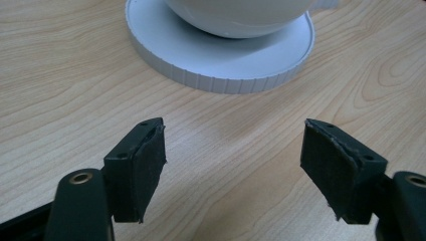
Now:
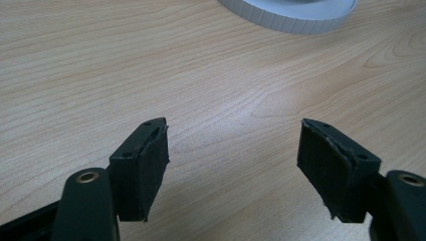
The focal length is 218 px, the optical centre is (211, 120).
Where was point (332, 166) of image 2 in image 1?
on the gripper
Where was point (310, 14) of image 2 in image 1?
[260, 68]
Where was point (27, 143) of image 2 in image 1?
out of view
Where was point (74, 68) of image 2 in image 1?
out of view
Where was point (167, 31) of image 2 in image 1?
[70, 126]
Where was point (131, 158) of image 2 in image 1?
on the gripper
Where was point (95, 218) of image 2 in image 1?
on the gripper
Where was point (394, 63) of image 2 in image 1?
[366, 112]
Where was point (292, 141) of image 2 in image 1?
out of view
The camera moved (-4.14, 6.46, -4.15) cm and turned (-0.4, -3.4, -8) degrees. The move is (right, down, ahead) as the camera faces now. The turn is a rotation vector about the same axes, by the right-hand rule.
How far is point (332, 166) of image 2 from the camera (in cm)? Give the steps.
In image 1: it moves with the camera, so can't triangulate
Depth by eye ≈ 7.7 cm
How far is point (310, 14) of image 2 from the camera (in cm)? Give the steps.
In image 1: (260, 68)
Lens distortion: small
With the camera's turn undone = (260, 68) rotated by (0.4, 3.4, 8) degrees = (281, 74)
Shift in y = 74 − 14 = 60 px
Pixels from centre = 74 − 120 = -46 px
Depth = (focal length × move down − pixels from centre × move ahead) ÷ shift = (218 × 6.46 − (-46) × (-4.15)) ÷ 60 = (1408.28 − 190.9) ÷ 60 = 1217.38 ÷ 60 = 20.3 cm
